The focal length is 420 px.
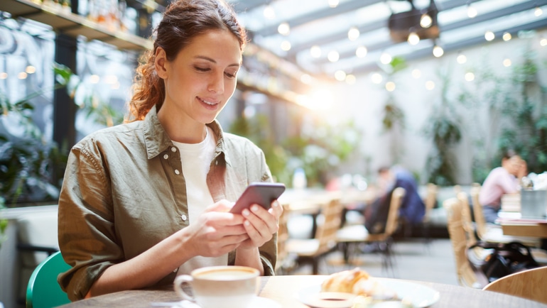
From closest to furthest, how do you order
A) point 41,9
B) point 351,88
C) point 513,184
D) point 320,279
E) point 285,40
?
1. point 320,279
2. point 41,9
3. point 513,184
4. point 285,40
5. point 351,88

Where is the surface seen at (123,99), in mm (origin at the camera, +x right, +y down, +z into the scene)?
(-1597, -580, 4508)

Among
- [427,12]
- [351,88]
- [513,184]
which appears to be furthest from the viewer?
[351,88]

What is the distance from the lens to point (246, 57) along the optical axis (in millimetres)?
6941

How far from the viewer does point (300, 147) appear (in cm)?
938

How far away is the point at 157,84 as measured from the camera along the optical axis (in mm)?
1365

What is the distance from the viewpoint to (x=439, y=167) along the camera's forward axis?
353 inches

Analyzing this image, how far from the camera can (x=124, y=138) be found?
46.2 inches

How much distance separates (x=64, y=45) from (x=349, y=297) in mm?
3735

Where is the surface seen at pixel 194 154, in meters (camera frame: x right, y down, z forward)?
(-0.24, 0.00, 1.26)

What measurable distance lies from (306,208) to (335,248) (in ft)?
6.83

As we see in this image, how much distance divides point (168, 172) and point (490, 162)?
884cm

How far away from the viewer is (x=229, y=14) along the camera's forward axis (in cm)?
124

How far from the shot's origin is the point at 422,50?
9.84m

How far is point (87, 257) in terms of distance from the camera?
95cm

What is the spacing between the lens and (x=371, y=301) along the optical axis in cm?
65

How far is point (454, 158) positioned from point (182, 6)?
29.4 feet

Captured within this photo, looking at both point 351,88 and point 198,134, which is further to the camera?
point 351,88

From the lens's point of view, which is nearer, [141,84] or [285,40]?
[141,84]

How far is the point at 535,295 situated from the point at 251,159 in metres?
0.86

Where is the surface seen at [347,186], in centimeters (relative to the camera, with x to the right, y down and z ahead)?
(132, 58, 759)

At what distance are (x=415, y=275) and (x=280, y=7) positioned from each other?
5.71 m

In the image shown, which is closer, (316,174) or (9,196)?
(9,196)
